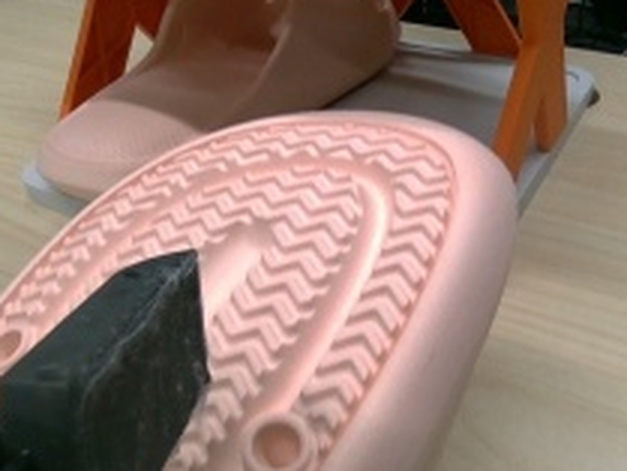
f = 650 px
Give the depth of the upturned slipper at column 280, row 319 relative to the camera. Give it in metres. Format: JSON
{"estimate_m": 0.123}
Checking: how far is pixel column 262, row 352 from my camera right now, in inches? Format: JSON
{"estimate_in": 4.7}
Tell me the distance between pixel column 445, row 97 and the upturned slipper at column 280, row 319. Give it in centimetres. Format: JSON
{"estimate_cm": 29.9}
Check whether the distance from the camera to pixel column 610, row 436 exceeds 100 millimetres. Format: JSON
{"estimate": true}
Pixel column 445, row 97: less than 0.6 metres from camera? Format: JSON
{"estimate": true}
